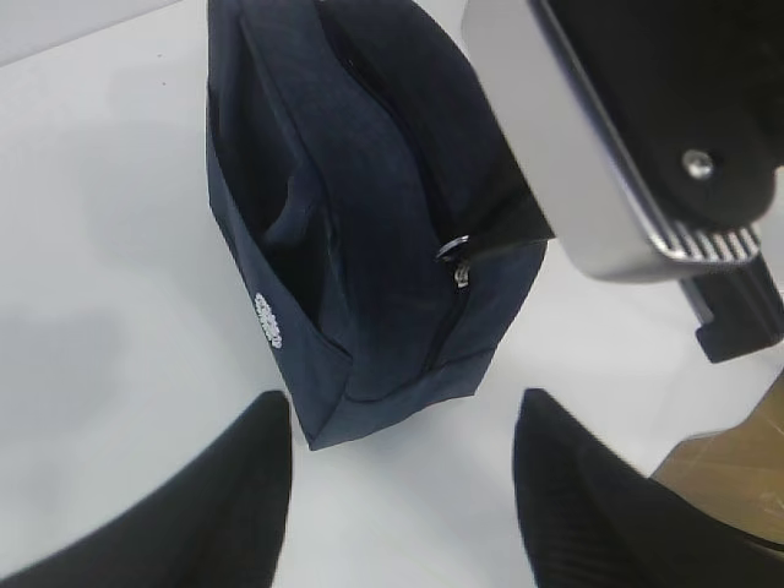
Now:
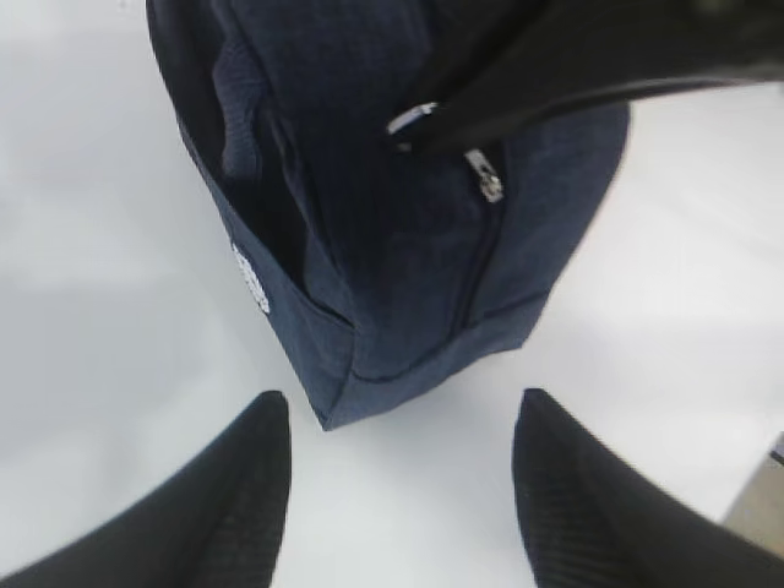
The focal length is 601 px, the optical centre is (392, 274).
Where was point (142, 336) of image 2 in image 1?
[151, 338]
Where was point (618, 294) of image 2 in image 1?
[536, 334]
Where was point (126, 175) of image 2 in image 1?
[149, 212]
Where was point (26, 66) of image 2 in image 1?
[74, 121]
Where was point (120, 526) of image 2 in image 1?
on the gripper
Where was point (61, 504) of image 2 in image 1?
[73, 466]
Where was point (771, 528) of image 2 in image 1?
hidden
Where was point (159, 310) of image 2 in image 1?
[167, 319]
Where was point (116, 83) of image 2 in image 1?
[148, 141]
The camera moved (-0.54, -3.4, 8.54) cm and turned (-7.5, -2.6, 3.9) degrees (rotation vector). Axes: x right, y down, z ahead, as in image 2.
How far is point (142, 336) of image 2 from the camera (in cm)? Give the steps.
In image 1: (151, 338)
Lens distortion: small
Corrected for the turn = (151, 338) rotated by (7.5, 2.6, -3.9) degrees = (186, 274)
Shift in y = 274 - 336 = -62 px
Pixels from centre = 274 - 274 = 0 px
Depth = (focal length × move down - pixels from centre × move ahead) / shift = (601 × (-3.4) - 0 × 8.54) / (-62) = (-2043.4 - 0) / (-62) = -2043.4 / (-62) = 33.0 cm
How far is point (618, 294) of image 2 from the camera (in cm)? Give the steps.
In image 1: (536, 334)
Lens distortion: small
Corrected for the turn = (536, 334) rotated by (7.5, 2.6, -3.9) degrees = (566, 244)
Shift in x = 566 - 618 = -52 px
Pixels from centre = 566 - 392 = 174 px
Depth = (focal length × move right - pixels from centre × move ahead) / shift = (601 × (-0.54) - 174 × 8.54) / (-52) = (-324.54 - 1485.96) / (-52) = -1810.5 / (-52) = 34.8 cm
